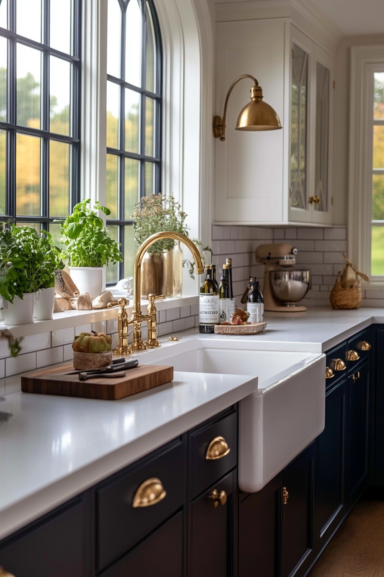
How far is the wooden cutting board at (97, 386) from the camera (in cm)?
175.0
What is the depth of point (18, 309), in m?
2.006
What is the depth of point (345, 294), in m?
4.176
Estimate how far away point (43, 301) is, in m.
2.127
